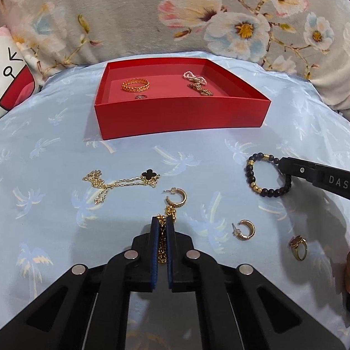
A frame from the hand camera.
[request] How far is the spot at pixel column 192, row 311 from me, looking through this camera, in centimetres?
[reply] Maybe 8.8 cm.
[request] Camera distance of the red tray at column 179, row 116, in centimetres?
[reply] Its depth is about 19.8 cm.
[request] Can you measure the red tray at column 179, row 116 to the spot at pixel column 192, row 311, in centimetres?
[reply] They're about 19.7 cm apart.
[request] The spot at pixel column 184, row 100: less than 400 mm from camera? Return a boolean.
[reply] True
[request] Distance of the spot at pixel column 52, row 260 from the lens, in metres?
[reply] I'd estimate 0.097 m.
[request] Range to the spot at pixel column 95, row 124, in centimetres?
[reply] The depth is 22.0 cm.
